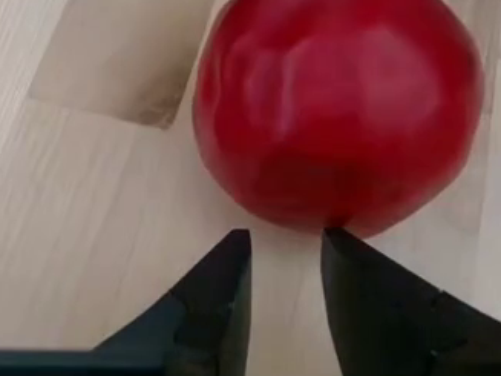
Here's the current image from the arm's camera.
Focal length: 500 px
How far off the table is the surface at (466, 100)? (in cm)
4.9

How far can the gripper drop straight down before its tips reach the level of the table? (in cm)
2.8

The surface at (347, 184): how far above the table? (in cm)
4.6

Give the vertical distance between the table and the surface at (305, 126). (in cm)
5.2

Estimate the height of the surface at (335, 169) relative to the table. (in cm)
4.8

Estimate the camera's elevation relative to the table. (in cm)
13.8

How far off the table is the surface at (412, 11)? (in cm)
5.6

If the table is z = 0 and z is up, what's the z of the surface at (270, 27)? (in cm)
5.5

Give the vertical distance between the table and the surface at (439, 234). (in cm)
0.0

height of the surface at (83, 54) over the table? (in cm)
0.0

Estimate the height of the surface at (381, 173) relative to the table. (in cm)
4.8

